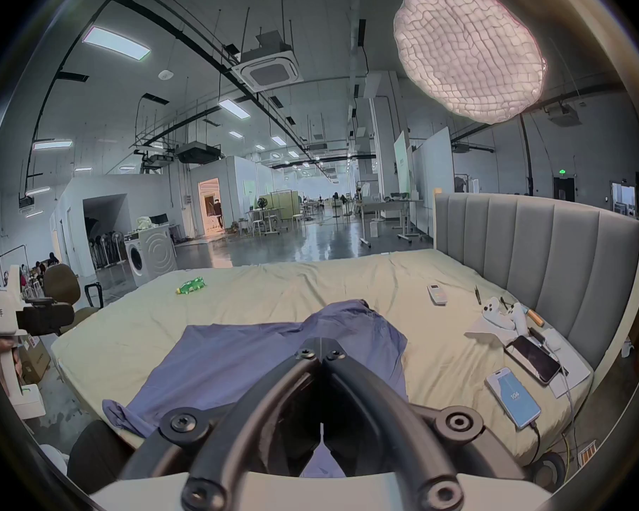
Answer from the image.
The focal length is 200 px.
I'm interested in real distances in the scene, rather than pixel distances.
(1) Checking: how far is the point at (443, 262) from the point at (375, 252)?
Solution: 2.07 m
(2) Work out how far the point at (332, 180) is from the camera's viewpoint.
Solution: 7.03 m
(3) Distance, the point at (250, 290) to the point at (417, 136)?
Solution: 7.67 m
(4) What distance separates the point at (269, 131) from the camera?
Solution: 6.62 m
(5) Is the point at (443, 262) located more distant from the camera compared to the point at (417, 136)? Return a boolean.
Solution: False
(6) What's the camera depth reading for the point at (250, 290)?
Solution: 0.87 m
(7) Guess how far the point at (375, 252) is from the lens.
Solution: 2.95 m
(8) how far is it the point at (269, 131) to the point at (418, 198)
Solution: 6.15 m
